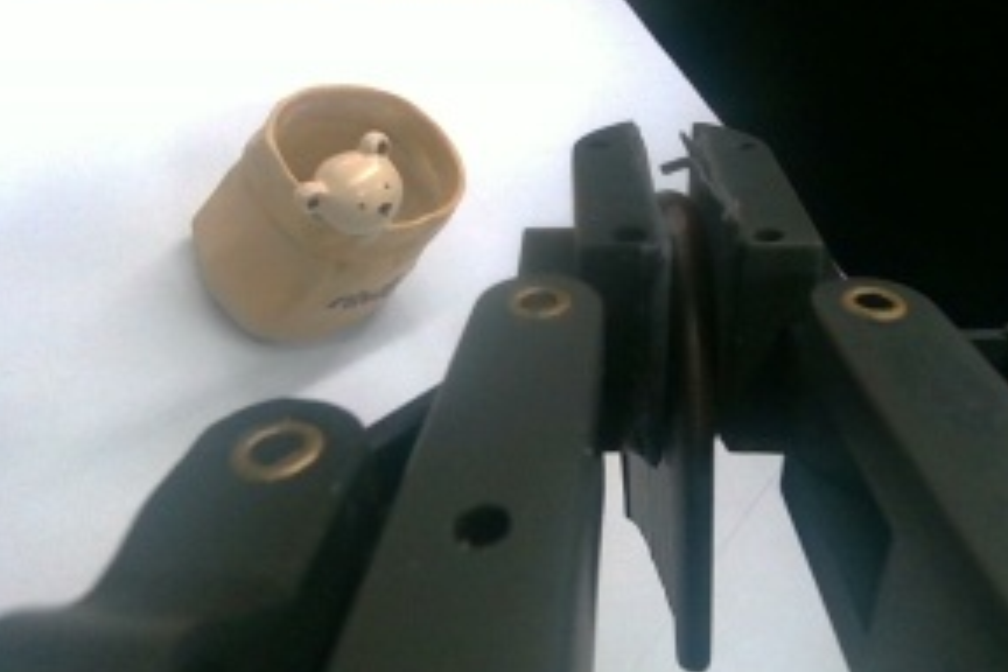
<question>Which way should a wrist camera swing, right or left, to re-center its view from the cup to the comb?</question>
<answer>right</answer>
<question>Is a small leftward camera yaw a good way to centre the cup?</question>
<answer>yes</answer>
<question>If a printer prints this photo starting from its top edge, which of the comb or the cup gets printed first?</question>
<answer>the cup</answer>
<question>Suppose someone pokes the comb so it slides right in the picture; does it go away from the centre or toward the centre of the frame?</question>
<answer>away from the centre</answer>
